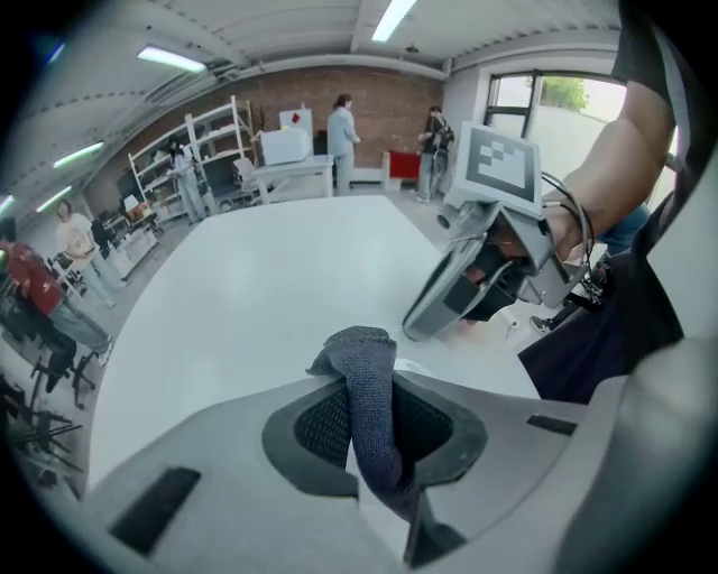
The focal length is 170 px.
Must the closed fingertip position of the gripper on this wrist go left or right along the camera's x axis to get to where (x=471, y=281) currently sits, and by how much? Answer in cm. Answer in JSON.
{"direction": "right", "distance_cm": 6.9}

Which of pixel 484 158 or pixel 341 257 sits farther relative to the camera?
pixel 341 257

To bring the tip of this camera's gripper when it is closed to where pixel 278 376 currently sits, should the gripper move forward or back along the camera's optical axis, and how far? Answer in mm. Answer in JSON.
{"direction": "forward", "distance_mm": 42}

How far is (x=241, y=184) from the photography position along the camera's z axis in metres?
2.62

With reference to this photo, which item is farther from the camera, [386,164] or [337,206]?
[386,164]

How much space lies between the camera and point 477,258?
0.360 feet

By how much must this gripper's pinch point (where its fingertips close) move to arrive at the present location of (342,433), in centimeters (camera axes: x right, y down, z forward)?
(-2.0, 3.1, -3.1)

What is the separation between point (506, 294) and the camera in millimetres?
145

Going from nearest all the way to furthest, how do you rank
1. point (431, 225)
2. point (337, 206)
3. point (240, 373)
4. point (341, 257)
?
point (240, 373) < point (341, 257) < point (337, 206) < point (431, 225)

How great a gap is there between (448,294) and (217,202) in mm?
4016

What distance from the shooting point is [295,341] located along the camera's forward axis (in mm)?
181

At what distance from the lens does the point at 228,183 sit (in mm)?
2527

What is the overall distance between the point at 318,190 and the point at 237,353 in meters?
1.56

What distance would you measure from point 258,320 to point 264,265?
115 mm

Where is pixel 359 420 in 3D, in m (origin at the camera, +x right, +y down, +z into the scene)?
(-0.003, 0.076, 0.082)

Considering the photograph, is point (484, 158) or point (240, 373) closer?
point (484, 158)

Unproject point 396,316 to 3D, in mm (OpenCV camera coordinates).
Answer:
(42, 38, 216)

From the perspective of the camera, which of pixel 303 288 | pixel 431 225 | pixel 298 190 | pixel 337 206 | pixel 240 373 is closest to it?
pixel 240 373

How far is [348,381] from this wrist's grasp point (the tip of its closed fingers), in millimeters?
29

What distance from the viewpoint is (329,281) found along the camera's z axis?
0.825ft

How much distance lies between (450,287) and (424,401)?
80 mm

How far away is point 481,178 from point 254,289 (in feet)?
0.95

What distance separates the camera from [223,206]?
2.56 meters

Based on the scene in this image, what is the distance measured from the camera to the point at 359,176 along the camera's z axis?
3.38m

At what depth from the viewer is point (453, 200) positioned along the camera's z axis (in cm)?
12.1

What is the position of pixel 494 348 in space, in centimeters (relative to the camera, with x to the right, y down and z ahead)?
(16.6, 7.8, 17.9)

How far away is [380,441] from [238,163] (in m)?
3.95
